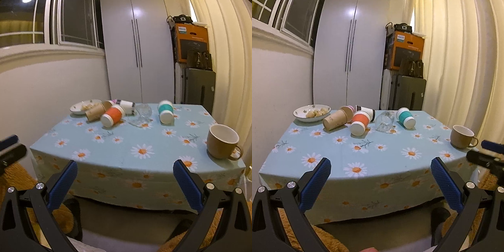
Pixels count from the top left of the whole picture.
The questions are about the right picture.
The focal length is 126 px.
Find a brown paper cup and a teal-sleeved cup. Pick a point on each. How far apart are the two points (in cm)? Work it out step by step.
Brown paper cup: at (336, 121), depth ≈ 46.7 cm
Teal-sleeved cup: at (405, 118), depth ≈ 55.1 cm
Gap across the image ≈ 28.6 cm
Depth gap = 55.1 − 46.7 = 8.4 cm
Distance = √(gap across the image² + depth gap²) = √(28.6² + 8.4²) = 29.8 cm
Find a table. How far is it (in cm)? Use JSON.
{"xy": [373, 158], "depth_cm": 35.0}
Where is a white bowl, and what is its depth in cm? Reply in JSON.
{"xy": [312, 113], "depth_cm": 53.5}
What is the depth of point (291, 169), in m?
0.25
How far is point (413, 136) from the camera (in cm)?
49.8
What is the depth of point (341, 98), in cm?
173.8
